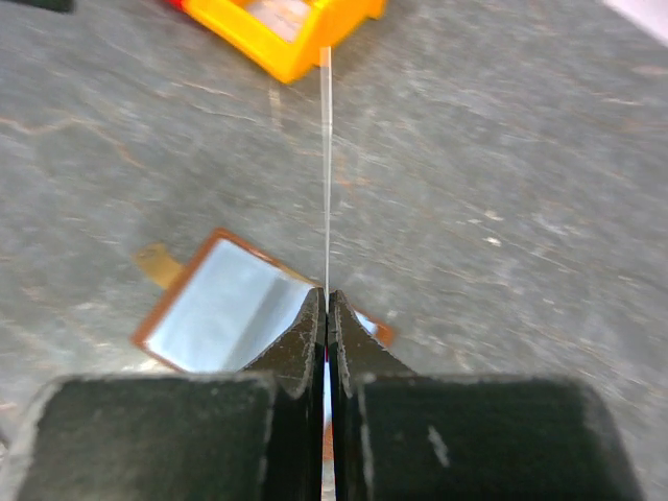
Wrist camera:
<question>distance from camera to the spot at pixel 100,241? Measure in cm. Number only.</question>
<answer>31</answer>
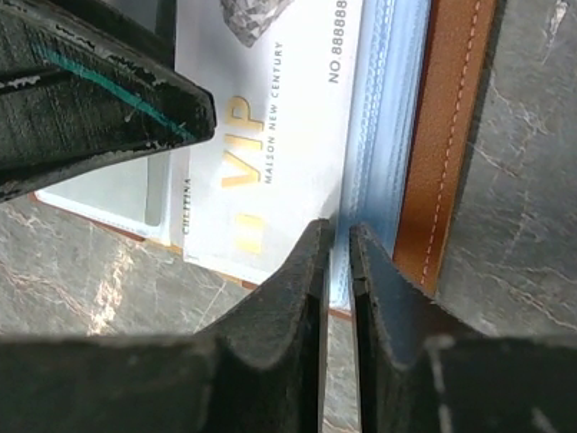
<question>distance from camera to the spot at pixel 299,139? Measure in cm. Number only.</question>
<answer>15</answer>
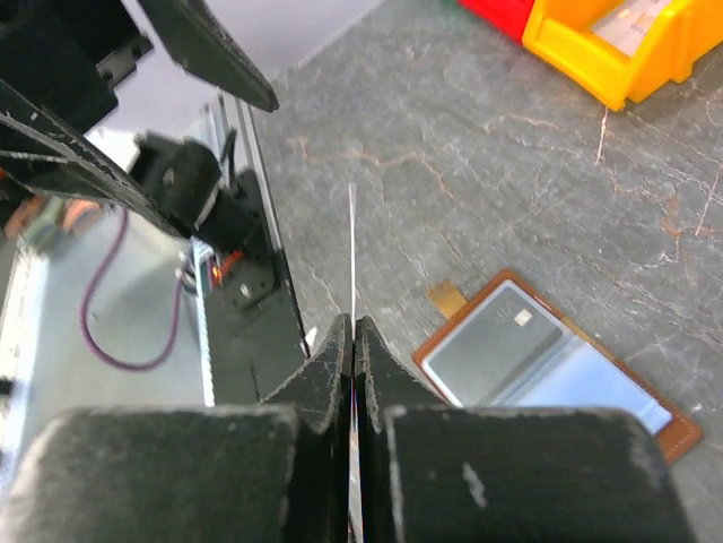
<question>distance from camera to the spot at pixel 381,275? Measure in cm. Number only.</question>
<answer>41</answer>
